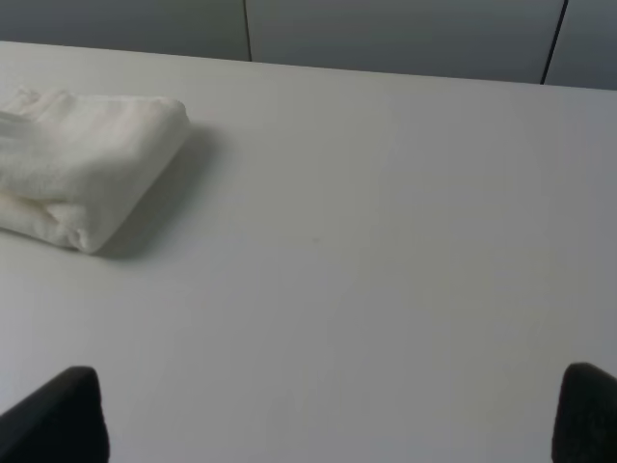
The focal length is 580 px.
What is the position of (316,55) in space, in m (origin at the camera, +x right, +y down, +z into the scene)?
(0.012, -0.239, 0.773)

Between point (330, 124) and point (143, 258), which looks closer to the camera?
point (143, 258)

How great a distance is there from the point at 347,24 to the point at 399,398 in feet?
1.660

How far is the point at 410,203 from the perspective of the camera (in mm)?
515

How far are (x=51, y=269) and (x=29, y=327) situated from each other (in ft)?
0.180

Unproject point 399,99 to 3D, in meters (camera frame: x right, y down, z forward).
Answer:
(0.098, -0.144, 0.618)

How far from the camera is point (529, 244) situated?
1.573ft

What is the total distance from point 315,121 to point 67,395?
517 millimetres

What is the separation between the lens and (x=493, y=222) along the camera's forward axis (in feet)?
1.630

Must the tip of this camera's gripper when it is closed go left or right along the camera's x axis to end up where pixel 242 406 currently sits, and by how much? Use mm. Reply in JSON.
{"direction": "left", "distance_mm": 48}

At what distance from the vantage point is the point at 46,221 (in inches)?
18.61

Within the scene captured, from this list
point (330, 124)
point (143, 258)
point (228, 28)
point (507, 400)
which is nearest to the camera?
point (507, 400)

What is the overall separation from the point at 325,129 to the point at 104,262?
250 millimetres

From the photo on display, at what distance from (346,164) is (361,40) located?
0.876 feet

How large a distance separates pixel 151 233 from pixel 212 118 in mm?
165

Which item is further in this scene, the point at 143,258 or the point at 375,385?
the point at 143,258

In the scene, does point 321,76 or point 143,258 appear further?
point 321,76

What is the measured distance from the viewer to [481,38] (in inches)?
28.01

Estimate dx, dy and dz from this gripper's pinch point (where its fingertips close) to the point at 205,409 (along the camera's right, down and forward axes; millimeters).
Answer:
(-72, 85, 270)

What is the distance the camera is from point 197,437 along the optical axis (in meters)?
0.377

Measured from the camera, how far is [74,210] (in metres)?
0.449

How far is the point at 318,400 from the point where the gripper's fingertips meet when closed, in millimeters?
286

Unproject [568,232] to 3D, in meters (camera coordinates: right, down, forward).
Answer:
(0.216, -0.002, 0.486)

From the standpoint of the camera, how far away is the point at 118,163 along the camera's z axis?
0.484 meters

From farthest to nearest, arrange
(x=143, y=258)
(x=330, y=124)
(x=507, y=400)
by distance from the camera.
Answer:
(x=330, y=124) > (x=143, y=258) > (x=507, y=400)

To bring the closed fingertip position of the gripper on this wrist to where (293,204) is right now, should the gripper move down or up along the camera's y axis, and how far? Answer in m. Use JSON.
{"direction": "up", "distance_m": 0.059}

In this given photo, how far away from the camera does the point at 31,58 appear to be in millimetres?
692
